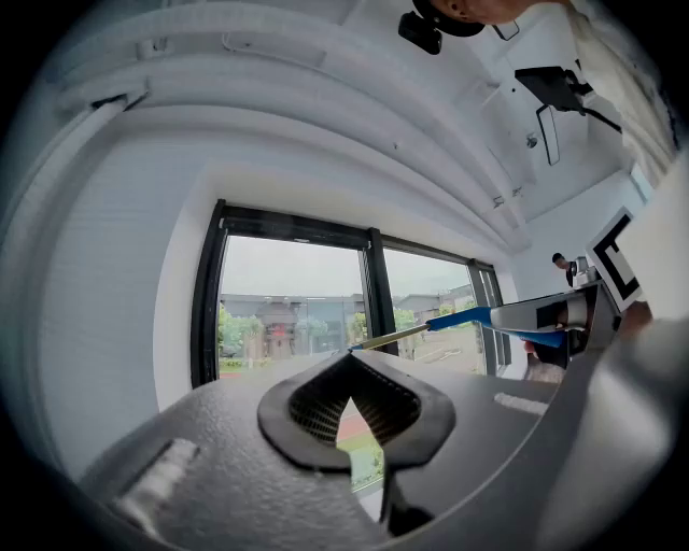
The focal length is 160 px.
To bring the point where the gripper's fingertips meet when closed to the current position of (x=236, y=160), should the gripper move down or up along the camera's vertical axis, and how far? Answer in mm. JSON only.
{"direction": "up", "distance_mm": 483}

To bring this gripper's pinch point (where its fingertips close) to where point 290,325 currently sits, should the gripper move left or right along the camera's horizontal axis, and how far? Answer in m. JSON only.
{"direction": "left", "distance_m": 0.297}

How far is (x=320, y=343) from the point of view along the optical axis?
815 millimetres

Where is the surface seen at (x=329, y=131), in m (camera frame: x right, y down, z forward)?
(-0.076, -0.618, 0.583)

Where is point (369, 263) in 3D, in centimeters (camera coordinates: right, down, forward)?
(14.1, -5.7, 100.2)

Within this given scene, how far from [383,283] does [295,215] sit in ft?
2.131

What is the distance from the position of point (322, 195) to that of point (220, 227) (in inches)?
20.37

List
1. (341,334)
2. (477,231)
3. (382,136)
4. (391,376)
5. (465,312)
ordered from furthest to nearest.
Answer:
(477,231)
(341,334)
(382,136)
(465,312)
(391,376)

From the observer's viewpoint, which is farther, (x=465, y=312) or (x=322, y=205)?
(x=322, y=205)

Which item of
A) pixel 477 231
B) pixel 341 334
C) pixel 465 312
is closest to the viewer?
pixel 465 312

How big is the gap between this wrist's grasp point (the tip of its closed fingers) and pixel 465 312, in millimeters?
156

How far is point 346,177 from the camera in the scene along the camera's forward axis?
706 mm

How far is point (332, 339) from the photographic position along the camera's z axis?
0.851m

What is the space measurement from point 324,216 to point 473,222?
1.443 metres

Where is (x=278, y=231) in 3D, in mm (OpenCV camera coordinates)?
(-346, -203, 770)

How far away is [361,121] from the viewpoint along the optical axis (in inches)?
22.23

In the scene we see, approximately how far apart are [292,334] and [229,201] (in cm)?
75.0

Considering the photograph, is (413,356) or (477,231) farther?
(477,231)

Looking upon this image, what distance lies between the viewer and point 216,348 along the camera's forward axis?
541 millimetres

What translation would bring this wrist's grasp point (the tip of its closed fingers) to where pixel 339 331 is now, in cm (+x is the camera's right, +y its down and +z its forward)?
(-5.0, 28.5, 77.3)

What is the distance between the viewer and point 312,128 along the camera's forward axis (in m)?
0.558

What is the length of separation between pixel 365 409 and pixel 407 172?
1.047 meters

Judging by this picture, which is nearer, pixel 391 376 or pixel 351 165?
pixel 391 376

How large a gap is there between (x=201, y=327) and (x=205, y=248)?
13.05 inches

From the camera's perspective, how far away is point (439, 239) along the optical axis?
4.251ft

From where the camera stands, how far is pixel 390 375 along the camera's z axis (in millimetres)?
73

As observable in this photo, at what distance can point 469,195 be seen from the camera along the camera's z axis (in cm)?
105.7
